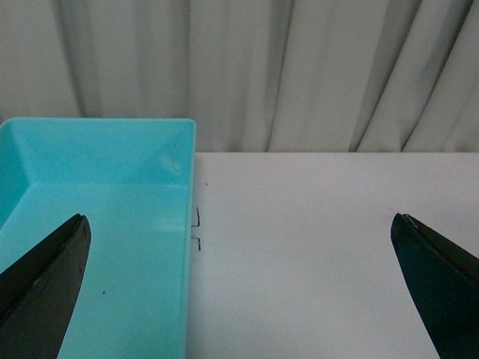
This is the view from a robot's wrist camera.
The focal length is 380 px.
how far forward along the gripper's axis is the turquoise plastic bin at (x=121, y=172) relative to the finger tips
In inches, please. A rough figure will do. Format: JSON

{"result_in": 13}

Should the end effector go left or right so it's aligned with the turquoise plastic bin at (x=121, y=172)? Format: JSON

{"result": "left"}

